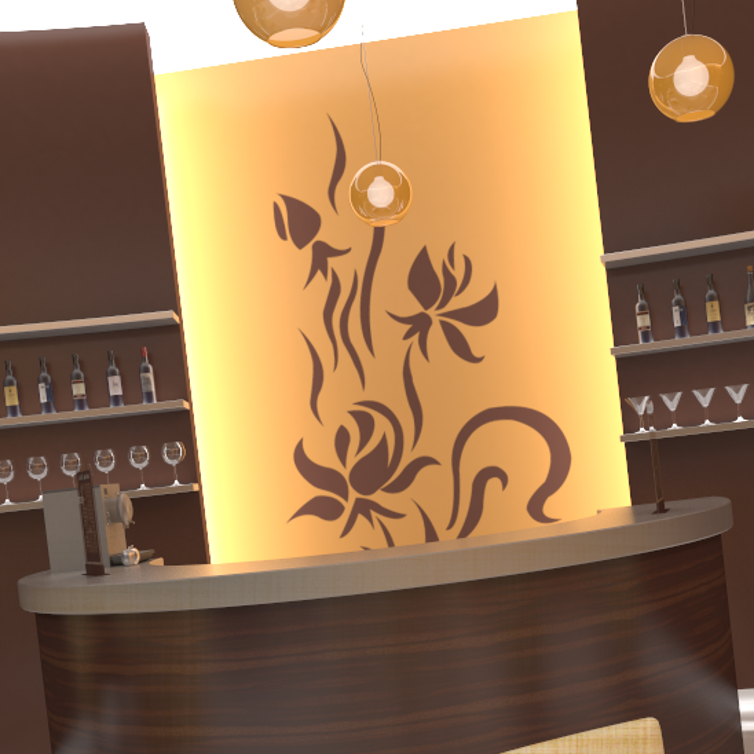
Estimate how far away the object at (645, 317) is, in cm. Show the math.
Opposite edges: (639, 284), (646, 343)
Real span ~ 28.5 cm
Span in pixels = sqrt((646 - 639)**2 + (343 - 284)**2) = 59 px
Focal length ~ 1220 px
Distance from the camera = focal length * real span / span in pixels = 1220 * 28.5 / 59 = 589.3 cm
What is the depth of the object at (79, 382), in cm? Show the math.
Opposite edges: (74, 353), (81, 410)
Real span ~ 28.9 cm
Span in pixels = sqrt((81 - 74)**2 + (410 - 353)**2) = 57 px
Distance from the camera = focal length * real span / span in pixels = 1220 * 28.9 / 57 = 618.6 cm
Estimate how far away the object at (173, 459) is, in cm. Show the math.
Opposite edges: (171, 441), (178, 486)
Real span ~ 23.1 cm
Span in pixels = sqrt((178 - 171)**2 + (486 - 441)**2) = 46 px
Distance from the camera = focal length * real span / span in pixels = 1220 * 23.1 / 46 = 612.7 cm
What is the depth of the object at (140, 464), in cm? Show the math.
Opposite edges: (140, 445), (140, 490)
Real span ~ 22.8 cm
Span in pixels = 490 - 445 = 45 px
Distance from the camera = focal length * real span / span in pixels = 1220 * 22.8 / 45 = 618.1 cm
